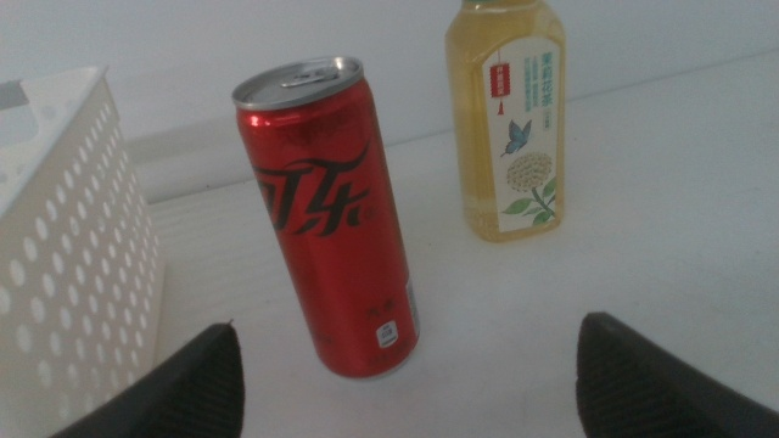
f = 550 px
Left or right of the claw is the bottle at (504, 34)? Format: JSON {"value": "right"}
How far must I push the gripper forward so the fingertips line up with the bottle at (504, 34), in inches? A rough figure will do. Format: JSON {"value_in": 8}
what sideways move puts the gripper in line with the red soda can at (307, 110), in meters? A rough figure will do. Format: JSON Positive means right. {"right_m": -0.03}
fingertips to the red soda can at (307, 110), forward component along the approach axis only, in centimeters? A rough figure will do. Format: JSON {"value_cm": 10}
